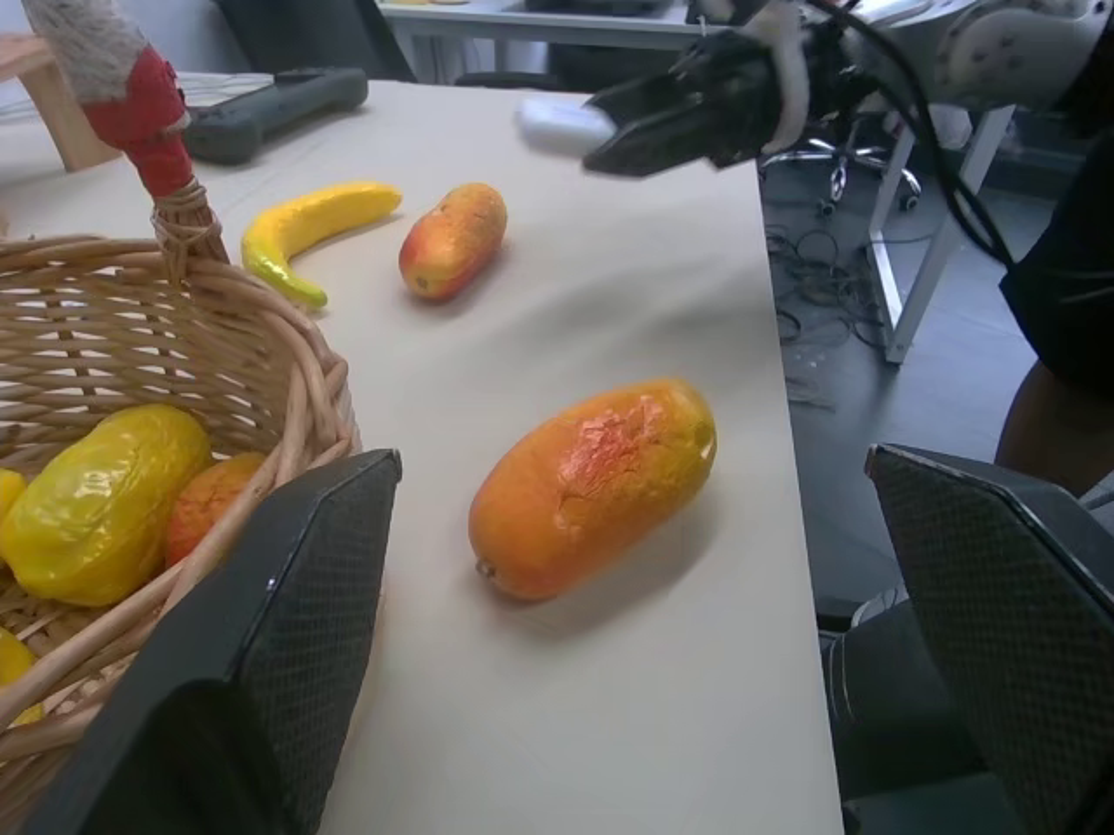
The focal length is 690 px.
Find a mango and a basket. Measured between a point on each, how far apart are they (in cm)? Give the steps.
Mango: at (610, 468), depth ≈ 22.8 cm
Basket: at (107, 331), depth ≈ 23.5 cm
Gap in the image plane ≈ 17.9 cm
Depth gap = 23.5 - 22.8 = 0.7 cm
Distance = √(gap in the image plane² + depth gap²) = √(17.9² + 0.7²) = 17.9 cm
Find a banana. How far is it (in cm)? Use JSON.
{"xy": [335, 209], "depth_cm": 45.9}
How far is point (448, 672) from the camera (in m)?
0.227
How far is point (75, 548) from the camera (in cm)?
20.3
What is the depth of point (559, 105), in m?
0.327
